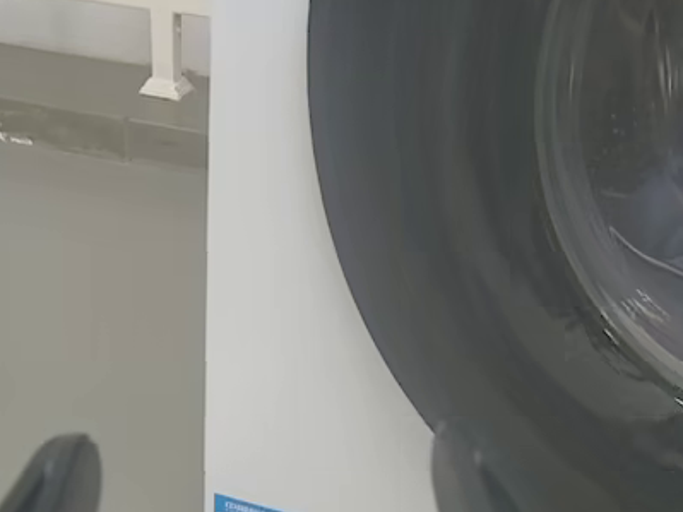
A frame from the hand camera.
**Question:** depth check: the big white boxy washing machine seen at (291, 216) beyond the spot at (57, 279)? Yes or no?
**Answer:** No

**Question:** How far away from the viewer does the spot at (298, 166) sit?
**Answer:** About 40.6 centimetres.

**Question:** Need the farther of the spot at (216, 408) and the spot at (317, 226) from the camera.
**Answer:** Probably the spot at (216, 408).

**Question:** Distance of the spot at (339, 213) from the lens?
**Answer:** Somewhere near 38.0 centimetres.

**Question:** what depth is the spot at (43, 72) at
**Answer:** 121.0 centimetres, roughly.

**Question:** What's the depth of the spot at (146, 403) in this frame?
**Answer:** The depth is 77.3 centimetres.

